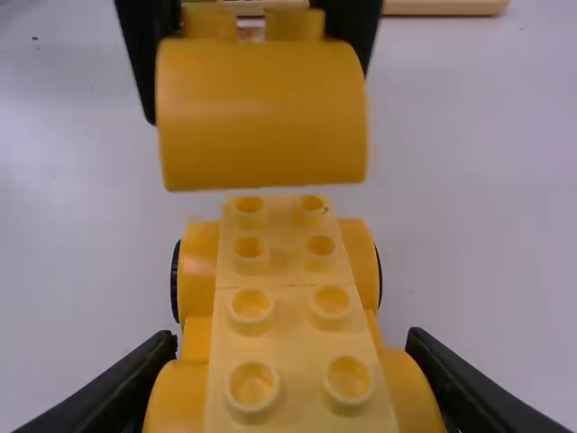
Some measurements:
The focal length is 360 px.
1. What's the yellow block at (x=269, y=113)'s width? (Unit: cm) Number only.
3.3
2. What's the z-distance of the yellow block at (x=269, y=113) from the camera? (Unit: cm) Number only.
5.5
